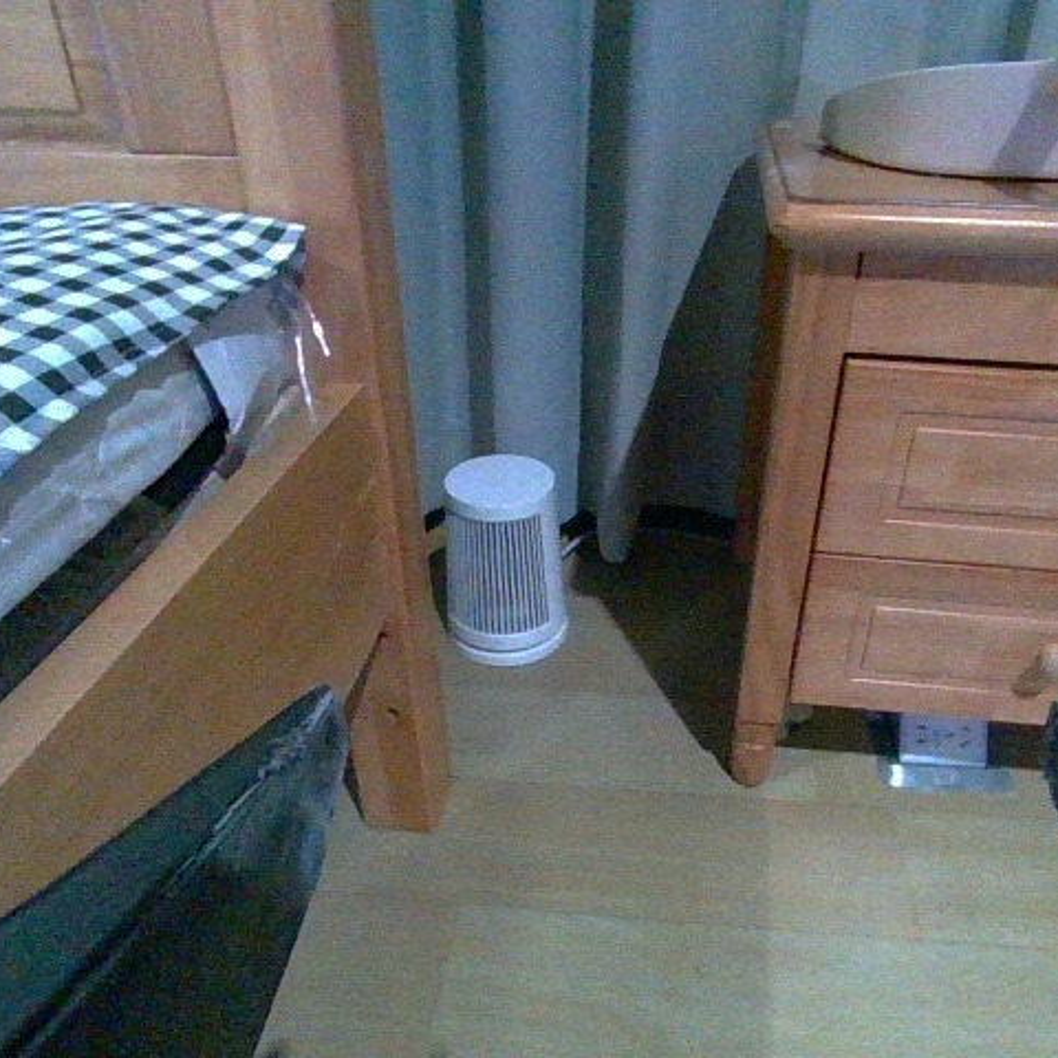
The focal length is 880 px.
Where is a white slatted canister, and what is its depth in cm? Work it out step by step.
Location: (499, 497)
Opposite edges: (504, 454), (509, 664)
Size in pixels = √((509 - 504)² + (664 - 454)²) = 210 px
True size ≈ 21.9 cm
Depth = focal length × true size / size in pixels = 880 × 21.9 / 210 = 91.8 cm
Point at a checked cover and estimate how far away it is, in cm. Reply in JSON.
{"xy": [38, 303], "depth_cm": 31.4}
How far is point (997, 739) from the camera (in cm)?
84.3
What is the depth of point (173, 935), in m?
0.07
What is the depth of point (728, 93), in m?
0.80
